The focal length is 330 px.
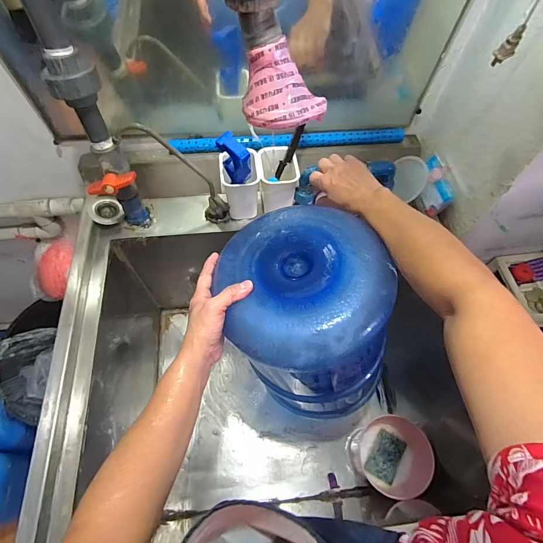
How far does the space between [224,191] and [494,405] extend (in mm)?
511

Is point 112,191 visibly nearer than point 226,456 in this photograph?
Yes

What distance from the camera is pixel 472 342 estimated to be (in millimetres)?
303

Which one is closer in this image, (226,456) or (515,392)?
(515,392)

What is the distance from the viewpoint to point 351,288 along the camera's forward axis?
1.334 feet

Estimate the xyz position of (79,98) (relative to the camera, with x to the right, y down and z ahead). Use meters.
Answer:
(-0.272, -0.246, 0.472)

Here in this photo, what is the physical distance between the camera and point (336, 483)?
798mm

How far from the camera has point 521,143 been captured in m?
0.494

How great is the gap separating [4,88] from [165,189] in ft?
0.971

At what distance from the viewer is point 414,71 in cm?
75.2

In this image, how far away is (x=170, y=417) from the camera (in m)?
0.365

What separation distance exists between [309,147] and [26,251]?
2.900ft

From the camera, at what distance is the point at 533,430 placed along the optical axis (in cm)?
21.9

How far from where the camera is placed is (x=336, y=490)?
79.2 cm

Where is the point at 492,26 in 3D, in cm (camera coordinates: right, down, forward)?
(34.2, -38.0, 51.6)

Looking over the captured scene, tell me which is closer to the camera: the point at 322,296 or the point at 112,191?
the point at 322,296

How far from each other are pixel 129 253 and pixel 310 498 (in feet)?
2.588

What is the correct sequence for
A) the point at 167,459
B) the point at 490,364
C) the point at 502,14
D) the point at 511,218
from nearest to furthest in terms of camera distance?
the point at 490,364 → the point at 167,459 → the point at 502,14 → the point at 511,218

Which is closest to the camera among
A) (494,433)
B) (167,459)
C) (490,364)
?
(494,433)

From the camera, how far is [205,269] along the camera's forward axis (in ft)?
1.581

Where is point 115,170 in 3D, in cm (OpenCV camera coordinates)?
(-26.3, -17.0, 56.2)

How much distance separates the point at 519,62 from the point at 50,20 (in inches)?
24.99

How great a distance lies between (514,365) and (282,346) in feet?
0.727
